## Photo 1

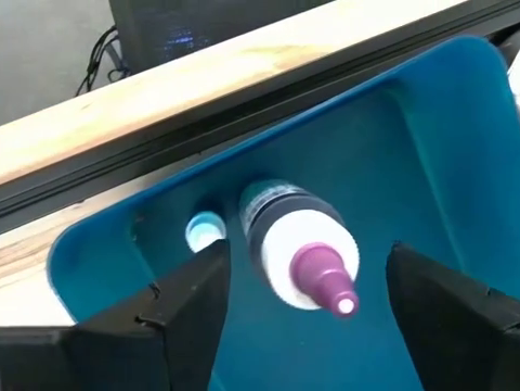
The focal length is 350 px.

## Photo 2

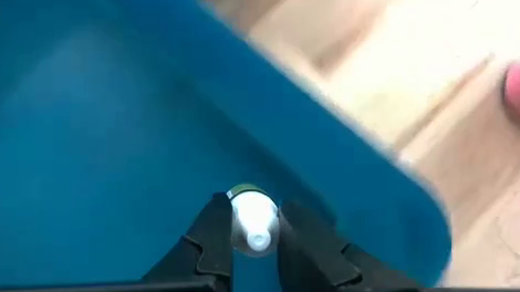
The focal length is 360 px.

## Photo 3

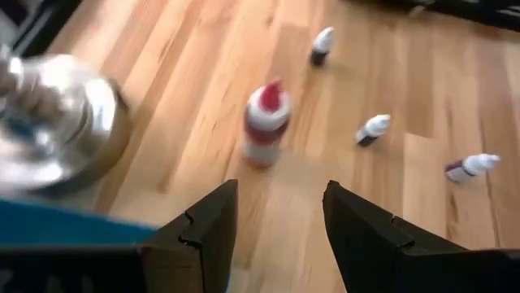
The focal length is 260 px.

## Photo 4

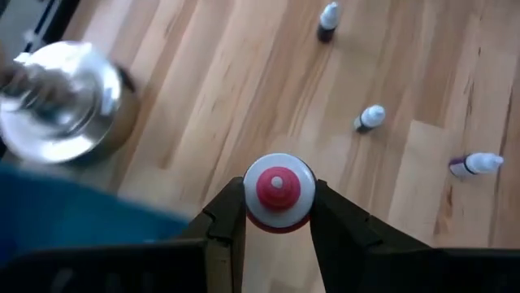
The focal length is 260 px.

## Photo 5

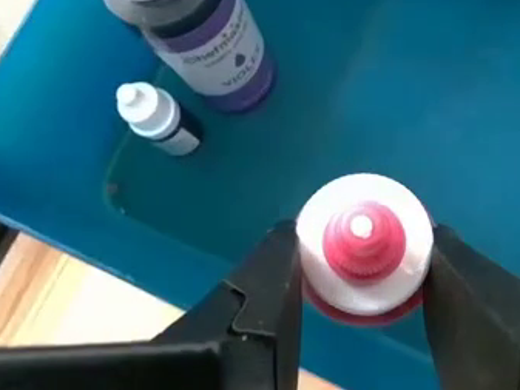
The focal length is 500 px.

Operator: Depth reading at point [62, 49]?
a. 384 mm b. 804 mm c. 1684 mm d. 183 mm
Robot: d
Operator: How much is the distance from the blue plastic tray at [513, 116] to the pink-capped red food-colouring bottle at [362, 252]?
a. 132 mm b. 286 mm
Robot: a
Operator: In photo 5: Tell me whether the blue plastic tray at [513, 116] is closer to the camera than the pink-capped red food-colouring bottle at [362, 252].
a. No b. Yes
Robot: a
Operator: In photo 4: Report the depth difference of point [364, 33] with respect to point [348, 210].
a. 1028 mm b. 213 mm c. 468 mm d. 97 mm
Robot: b
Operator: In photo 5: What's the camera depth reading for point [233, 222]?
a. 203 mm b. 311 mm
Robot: a
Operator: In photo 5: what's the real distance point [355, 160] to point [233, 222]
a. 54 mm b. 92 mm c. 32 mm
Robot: a
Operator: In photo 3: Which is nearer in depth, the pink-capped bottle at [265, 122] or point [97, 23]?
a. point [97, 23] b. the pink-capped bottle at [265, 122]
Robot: b
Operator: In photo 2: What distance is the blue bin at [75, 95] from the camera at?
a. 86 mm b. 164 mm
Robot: b
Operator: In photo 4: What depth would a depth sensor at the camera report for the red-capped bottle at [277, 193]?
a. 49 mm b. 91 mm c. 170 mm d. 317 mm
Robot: b
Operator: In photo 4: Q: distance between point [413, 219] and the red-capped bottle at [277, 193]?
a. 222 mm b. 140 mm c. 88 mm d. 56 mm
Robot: a
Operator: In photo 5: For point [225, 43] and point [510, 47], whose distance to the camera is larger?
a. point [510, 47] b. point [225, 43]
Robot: a
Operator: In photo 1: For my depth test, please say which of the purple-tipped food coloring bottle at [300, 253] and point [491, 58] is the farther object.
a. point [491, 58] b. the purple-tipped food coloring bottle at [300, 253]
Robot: a
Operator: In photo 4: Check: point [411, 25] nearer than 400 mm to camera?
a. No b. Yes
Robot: b
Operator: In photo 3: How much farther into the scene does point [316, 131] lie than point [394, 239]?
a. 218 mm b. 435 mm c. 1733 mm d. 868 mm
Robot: a
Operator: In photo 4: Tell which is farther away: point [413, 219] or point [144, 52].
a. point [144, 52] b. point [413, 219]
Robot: a
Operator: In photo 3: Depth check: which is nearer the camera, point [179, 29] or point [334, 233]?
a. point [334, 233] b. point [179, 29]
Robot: a
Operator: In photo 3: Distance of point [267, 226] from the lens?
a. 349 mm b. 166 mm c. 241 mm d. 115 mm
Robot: c
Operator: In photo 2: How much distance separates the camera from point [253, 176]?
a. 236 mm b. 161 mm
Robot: b
